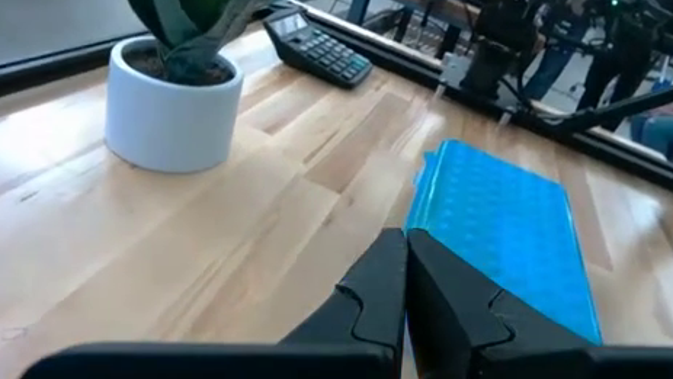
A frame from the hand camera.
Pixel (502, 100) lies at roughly 69.3 centimetres from the camera.
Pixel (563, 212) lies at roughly 35.5 centimetres from the camera.
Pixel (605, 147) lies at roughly 68.3 centimetres from the camera.
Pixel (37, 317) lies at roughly 24.6 centimetres from the camera.
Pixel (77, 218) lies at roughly 30.6 centimetres from the camera.
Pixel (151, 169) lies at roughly 36.3 centimetres from the camera.
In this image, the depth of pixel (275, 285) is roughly 30.7 centimetres.
